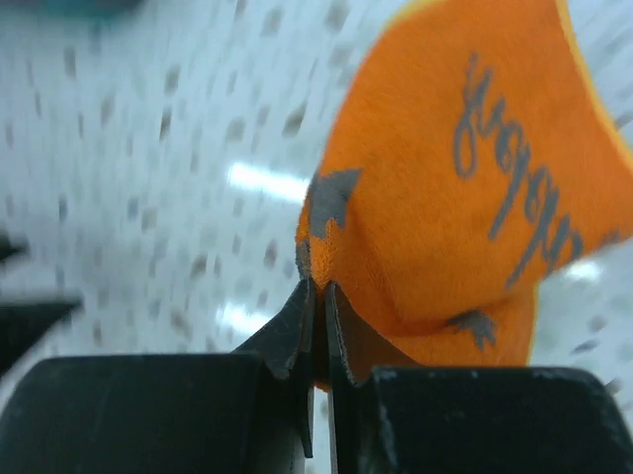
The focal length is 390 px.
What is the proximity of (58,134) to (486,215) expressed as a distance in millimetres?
452

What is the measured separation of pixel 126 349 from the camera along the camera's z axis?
39.5cm

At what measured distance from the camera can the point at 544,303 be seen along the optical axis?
0.31 meters

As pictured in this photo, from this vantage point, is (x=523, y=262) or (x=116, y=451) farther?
(x=523, y=262)

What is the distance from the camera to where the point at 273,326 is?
0.10 meters

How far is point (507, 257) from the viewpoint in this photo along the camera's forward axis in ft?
0.83

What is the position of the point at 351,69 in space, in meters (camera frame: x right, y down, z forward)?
(0.025, -0.159, 0.354)

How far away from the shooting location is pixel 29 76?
445mm

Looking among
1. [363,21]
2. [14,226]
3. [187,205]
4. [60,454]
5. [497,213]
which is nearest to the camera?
[60,454]

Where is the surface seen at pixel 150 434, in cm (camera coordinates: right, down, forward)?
(-1.3, 1.5, 3.0)

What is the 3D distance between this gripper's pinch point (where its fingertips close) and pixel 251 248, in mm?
229

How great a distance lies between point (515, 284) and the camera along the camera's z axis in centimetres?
26.1

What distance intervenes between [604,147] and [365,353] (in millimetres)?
285

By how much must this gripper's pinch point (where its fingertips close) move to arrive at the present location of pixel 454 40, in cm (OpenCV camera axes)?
(8.3, -14.5, 9.2)

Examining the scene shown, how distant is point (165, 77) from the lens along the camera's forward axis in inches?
15.77

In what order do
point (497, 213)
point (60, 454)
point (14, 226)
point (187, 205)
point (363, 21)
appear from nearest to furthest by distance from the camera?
point (60, 454) → point (497, 213) → point (363, 21) → point (187, 205) → point (14, 226)

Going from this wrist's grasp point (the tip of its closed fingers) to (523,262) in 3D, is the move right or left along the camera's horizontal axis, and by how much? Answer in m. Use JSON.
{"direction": "right", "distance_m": 0.135}

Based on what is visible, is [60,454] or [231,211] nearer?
[60,454]

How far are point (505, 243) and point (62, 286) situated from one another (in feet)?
1.44

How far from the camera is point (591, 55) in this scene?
307 millimetres

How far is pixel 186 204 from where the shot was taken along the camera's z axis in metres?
0.39

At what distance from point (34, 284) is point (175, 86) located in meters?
0.27

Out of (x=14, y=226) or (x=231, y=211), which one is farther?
(x=14, y=226)

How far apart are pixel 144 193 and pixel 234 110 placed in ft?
0.42

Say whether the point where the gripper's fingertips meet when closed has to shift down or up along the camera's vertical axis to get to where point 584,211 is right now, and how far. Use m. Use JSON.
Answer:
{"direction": "up", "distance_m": 0.040}

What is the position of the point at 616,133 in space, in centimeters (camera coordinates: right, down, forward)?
(22.3, -8.3, 29.3)

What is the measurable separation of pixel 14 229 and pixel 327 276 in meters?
0.46
